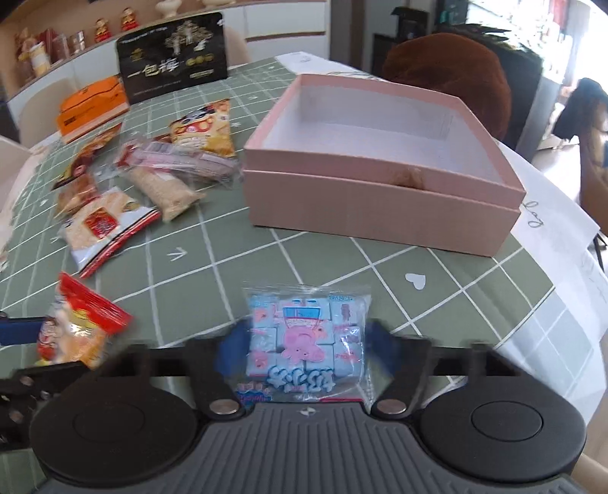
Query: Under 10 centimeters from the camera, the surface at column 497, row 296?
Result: Nope
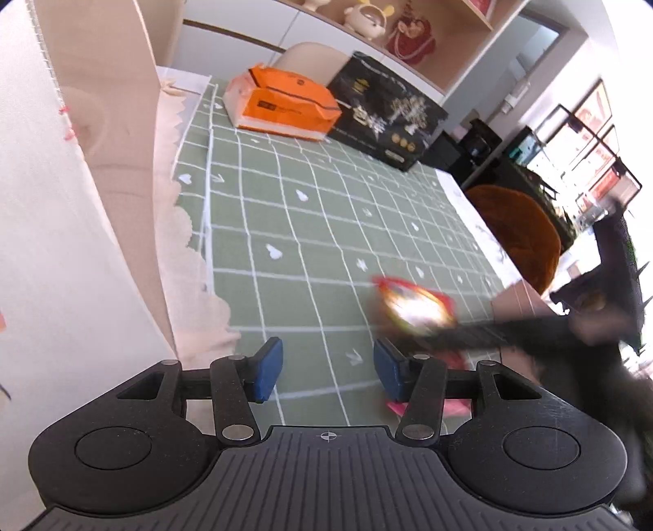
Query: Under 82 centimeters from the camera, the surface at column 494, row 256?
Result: Yep
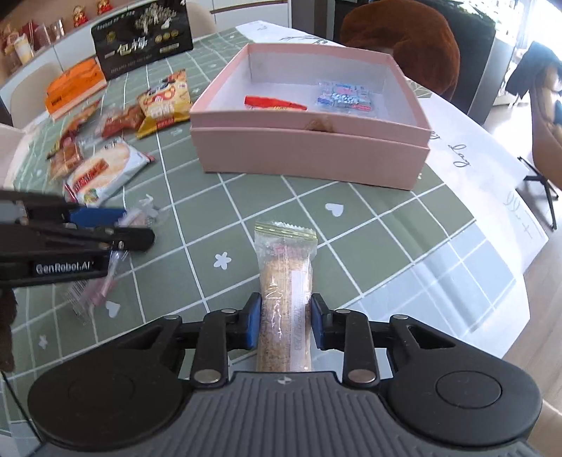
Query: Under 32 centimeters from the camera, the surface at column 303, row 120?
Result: Yep
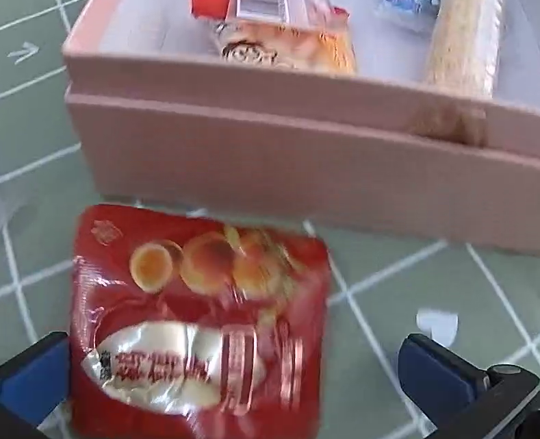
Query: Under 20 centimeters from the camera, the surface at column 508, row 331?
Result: Yep
